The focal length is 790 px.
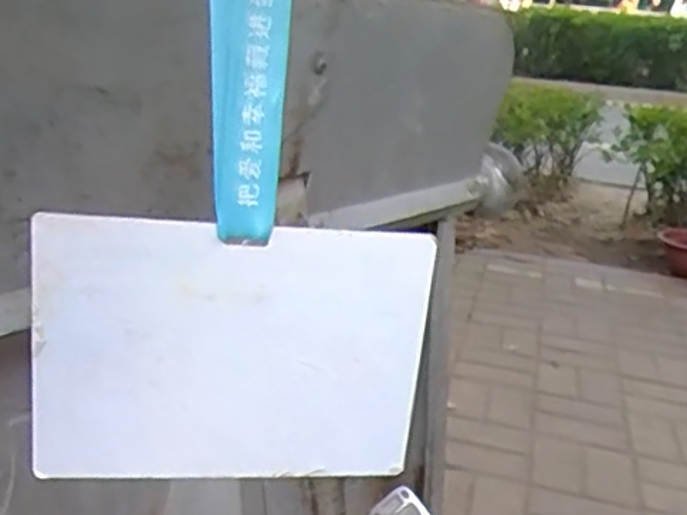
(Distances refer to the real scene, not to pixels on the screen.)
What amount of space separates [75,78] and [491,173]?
48.1 centimetres

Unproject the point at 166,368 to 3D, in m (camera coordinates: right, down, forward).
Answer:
(-0.062, 0.039, 0.277)

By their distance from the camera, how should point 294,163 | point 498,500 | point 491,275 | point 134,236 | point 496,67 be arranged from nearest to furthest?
point 134,236 < point 294,163 < point 496,67 < point 498,500 < point 491,275

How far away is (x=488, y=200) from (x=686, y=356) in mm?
1491

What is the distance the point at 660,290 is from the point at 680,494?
1.152m

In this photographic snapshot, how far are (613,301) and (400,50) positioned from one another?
195.5 cm

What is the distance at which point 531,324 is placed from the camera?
6.902 feet

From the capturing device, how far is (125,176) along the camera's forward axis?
1.346 feet

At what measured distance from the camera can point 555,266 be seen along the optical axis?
2.646 meters

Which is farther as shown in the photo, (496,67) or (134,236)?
(496,67)

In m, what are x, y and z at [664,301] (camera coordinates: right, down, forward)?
(0.948, 0.130, 2.352)

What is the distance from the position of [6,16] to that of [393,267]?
0.578 feet

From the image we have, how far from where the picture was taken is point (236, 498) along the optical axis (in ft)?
1.768

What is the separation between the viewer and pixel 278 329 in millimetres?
287

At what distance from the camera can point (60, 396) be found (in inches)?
10.77

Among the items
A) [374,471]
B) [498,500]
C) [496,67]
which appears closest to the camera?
[374,471]

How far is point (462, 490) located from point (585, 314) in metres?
1.047

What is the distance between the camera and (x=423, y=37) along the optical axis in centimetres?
55.2

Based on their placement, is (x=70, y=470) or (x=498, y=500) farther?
(x=498, y=500)

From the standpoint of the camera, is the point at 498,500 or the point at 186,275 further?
the point at 498,500

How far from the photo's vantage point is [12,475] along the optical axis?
1.470 feet

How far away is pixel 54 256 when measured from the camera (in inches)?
10.09

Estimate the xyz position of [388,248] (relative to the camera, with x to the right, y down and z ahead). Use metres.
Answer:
(0.016, -0.003, 0.279)
